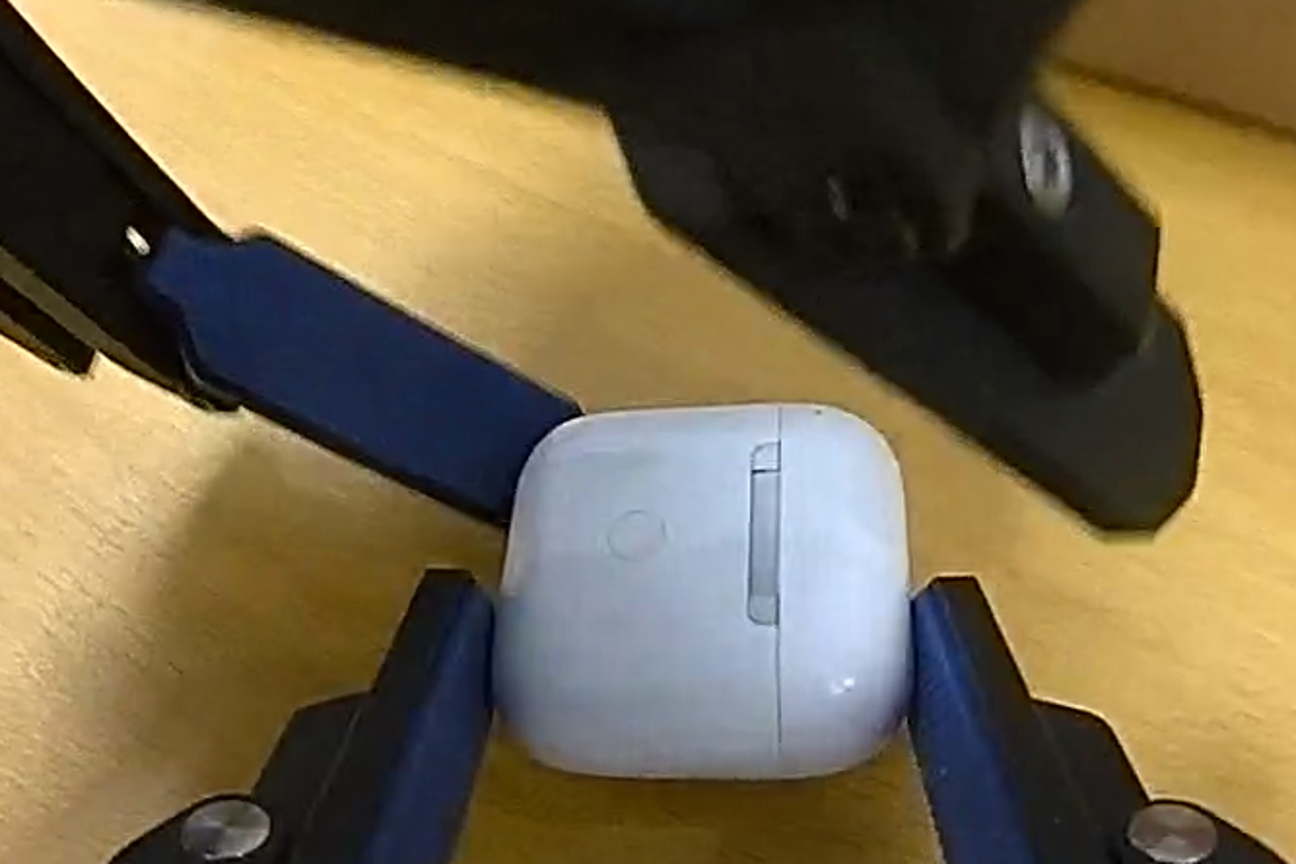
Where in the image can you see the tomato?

I can't spot any tomato.

To pick up the white earbud case, how wide is it across?

40 mm

